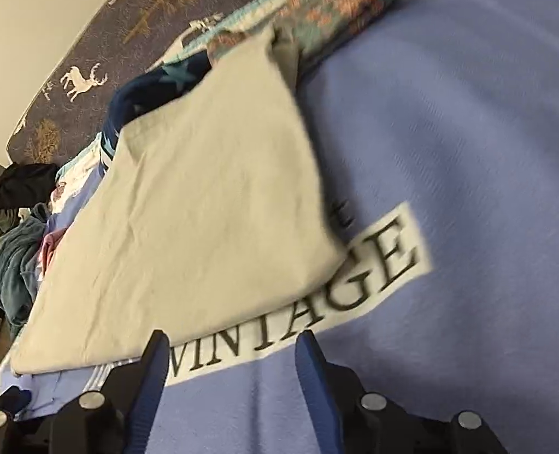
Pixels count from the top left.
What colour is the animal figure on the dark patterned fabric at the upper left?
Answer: White
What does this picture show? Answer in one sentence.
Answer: A two-fingered gripper reaches toward a plain beige cloth lying on a surface printed with the word VINTAGE, with patterned fabrics and piled clothes behind it.
How far is the printed word VINTAGE at pixel (316, 309) away from pixel (107, 279)?
Answer: 0.229 meters
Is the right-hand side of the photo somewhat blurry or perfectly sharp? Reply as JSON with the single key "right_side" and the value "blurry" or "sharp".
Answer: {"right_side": "blurry"}
